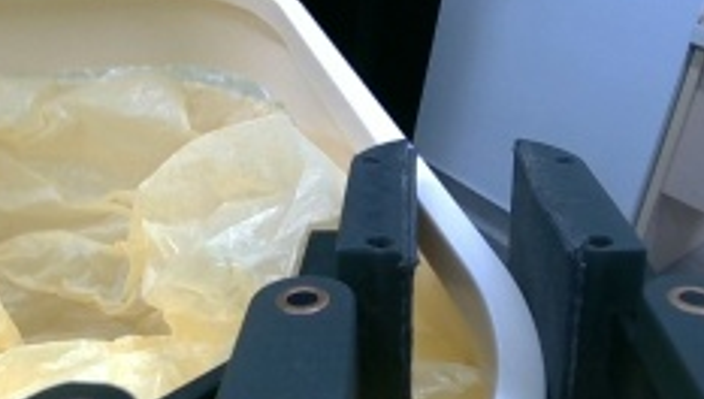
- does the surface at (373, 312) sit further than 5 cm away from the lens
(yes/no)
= Yes.
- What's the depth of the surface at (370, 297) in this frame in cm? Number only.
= 8
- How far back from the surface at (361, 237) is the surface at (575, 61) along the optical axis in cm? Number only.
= 143
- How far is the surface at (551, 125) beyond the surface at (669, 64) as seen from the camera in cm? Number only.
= 28
